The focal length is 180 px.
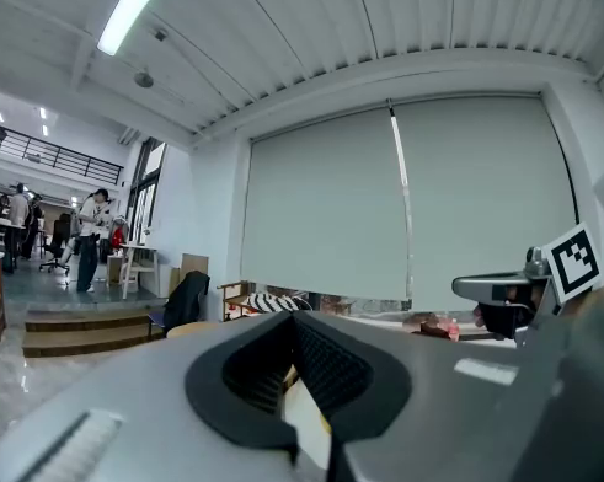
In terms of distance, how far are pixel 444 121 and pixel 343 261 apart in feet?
5.276

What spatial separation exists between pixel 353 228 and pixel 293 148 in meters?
1.128

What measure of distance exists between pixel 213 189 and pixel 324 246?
1571 mm

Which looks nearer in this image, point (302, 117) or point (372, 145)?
point (372, 145)

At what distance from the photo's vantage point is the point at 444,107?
1245mm

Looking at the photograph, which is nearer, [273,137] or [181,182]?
[273,137]

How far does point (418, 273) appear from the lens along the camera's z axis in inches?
53.26

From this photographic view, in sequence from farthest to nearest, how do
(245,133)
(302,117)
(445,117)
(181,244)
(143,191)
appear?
(143,191) > (181,244) > (245,133) > (302,117) > (445,117)

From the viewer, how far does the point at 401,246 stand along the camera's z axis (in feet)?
4.665

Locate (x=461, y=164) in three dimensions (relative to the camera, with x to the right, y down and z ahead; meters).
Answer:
(1.357, -0.607, 1.210)

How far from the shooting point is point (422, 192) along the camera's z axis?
1.360 meters

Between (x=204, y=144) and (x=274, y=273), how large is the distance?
7.251 ft

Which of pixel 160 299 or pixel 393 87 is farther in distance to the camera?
pixel 160 299

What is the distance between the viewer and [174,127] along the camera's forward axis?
2.106 m

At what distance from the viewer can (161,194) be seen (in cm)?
288.6

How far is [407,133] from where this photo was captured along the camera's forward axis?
55.38 inches

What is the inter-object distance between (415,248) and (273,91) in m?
2.207

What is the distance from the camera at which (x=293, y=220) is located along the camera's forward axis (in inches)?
73.47

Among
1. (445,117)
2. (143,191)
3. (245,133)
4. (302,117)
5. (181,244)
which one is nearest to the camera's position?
(445,117)

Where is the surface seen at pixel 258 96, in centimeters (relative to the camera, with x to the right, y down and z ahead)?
(-50.8, -172.2, 179.7)

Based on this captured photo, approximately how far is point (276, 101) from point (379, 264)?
1.995m

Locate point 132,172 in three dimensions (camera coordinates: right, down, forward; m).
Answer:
(-5.799, -2.191, 4.663)

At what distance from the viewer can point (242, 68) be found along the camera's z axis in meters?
1.354
